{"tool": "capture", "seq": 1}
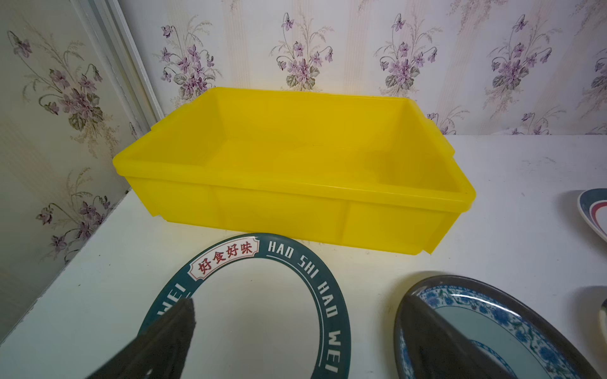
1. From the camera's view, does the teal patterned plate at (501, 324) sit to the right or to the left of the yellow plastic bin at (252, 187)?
Right.
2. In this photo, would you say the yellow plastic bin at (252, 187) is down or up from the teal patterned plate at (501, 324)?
Up.
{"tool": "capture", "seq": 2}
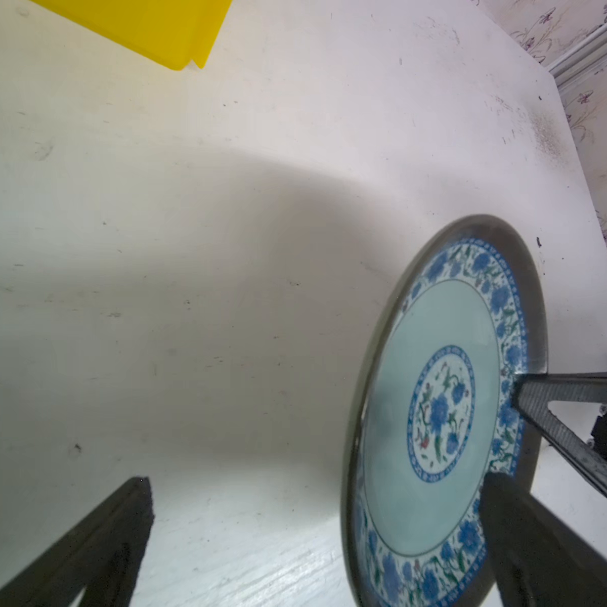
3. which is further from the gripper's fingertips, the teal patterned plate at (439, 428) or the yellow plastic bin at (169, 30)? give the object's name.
The yellow plastic bin.
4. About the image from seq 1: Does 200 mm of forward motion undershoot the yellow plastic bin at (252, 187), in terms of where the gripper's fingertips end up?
No.
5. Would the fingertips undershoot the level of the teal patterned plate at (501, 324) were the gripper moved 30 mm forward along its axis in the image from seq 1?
Yes.
